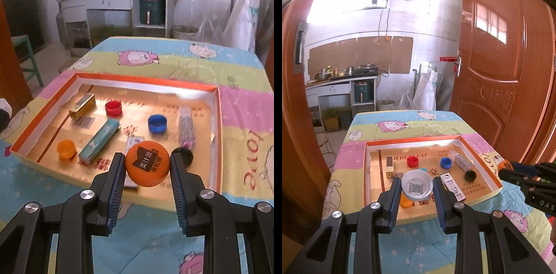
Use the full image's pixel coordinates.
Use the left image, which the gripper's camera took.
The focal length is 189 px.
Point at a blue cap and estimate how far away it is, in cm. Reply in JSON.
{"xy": [157, 123], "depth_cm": 30.0}
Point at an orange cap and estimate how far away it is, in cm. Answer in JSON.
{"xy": [147, 167], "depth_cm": 11.4}
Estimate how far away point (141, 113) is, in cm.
32.9
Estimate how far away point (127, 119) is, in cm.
31.9
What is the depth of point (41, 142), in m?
0.28
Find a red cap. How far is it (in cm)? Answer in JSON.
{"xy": [113, 108], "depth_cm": 33.4}
